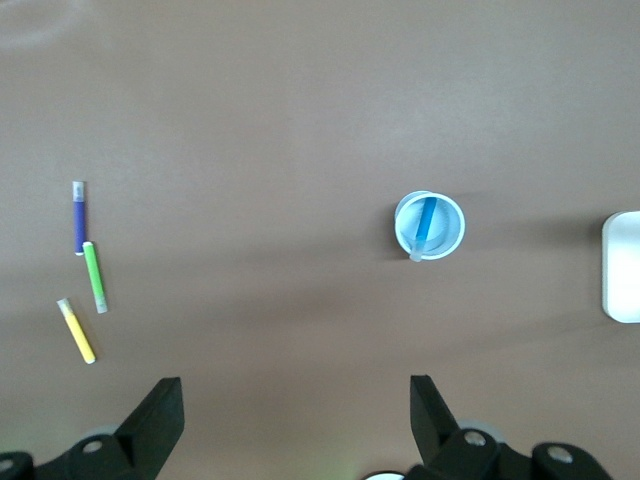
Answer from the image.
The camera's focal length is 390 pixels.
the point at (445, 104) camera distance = 0.58 m
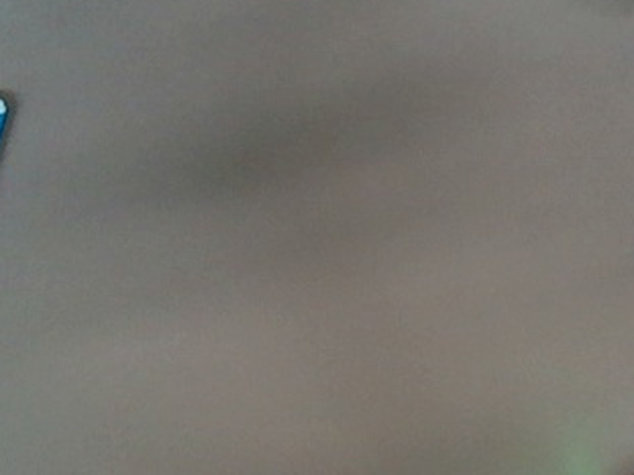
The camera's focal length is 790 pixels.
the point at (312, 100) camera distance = 0.46 m
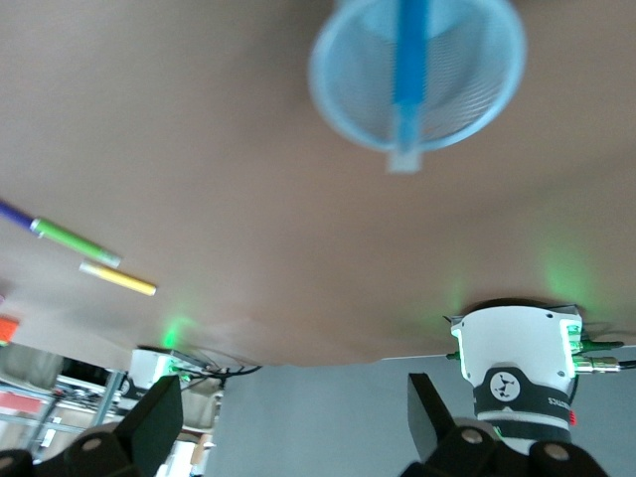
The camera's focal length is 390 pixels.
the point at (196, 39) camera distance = 0.28 m
